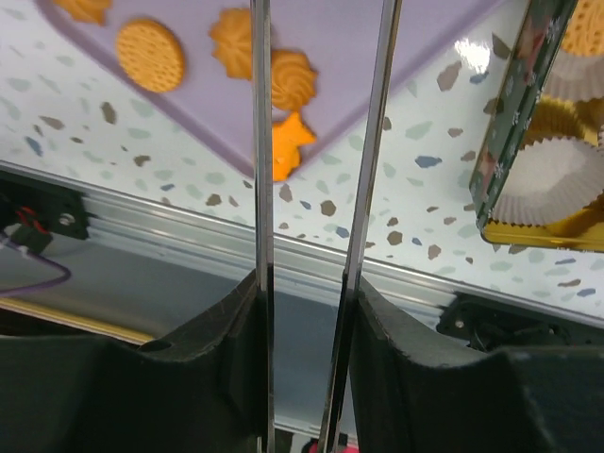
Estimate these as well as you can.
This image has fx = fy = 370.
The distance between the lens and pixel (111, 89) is 0.290m.
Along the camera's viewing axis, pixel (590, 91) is 0.207m out.
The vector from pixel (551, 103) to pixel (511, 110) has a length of 0.045m.
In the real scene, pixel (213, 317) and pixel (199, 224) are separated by 0.303m, point to point.
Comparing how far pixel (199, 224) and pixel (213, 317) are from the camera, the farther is pixel (199, 224).
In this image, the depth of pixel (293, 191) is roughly 0.332m.
